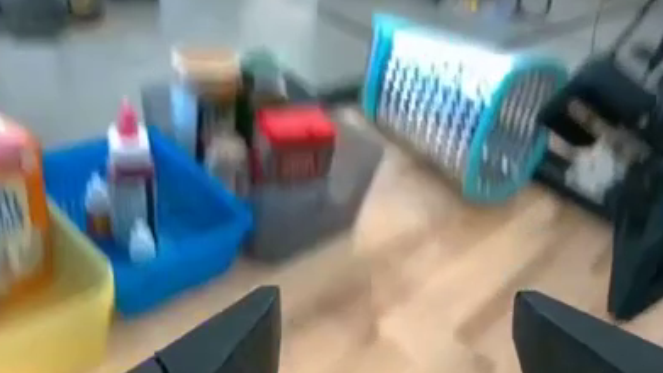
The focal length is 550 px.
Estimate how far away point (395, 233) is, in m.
0.521
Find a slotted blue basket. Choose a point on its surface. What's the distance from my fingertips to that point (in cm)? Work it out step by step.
Where the fingertips would meet: at (400, 311), depth ≈ 11.0 cm
Slotted blue basket: at (455, 94), depth ≈ 54.9 cm
Ahead = object depth - fingertip depth = 54.9 - 11.0 = 43.9 cm
Right of the fingertips ≈ 9.6 cm
Down from the fingertips ≈ -14.0 cm
Distance = √(ahead² + right² + down²) = √(43.9² + 9.6² + (-14.0)²) = 47.1 cm
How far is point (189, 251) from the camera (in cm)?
37.7
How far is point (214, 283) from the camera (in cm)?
42.5
